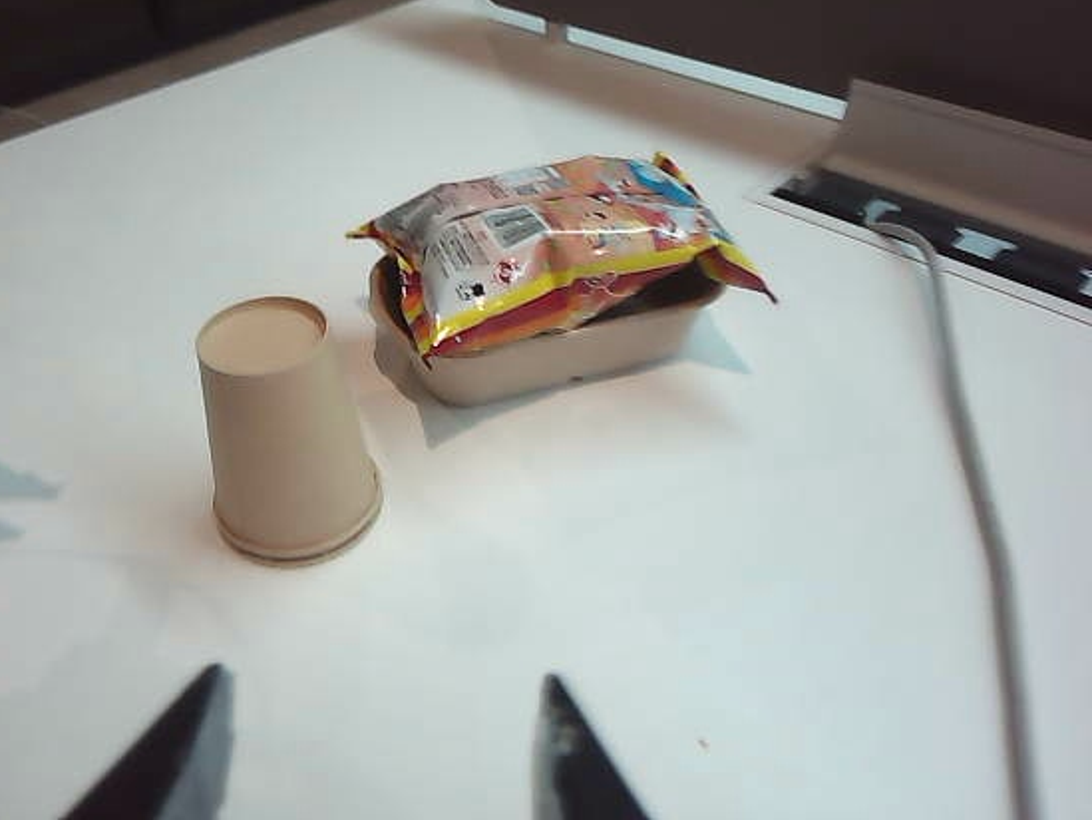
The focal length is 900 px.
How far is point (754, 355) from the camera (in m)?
0.497
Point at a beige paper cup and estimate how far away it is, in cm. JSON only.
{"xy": [293, 472], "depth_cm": 36.7}
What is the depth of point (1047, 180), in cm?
58.6
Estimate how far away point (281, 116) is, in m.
0.775
